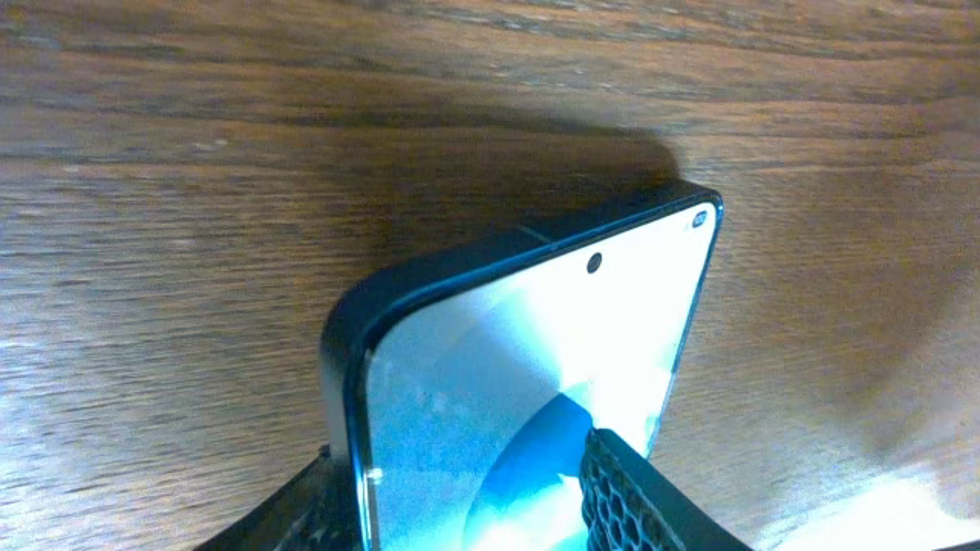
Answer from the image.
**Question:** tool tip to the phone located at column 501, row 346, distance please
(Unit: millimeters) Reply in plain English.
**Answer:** The straight-line distance between the gripper tips and the phone located at column 501, row 346 is 30 millimeters.

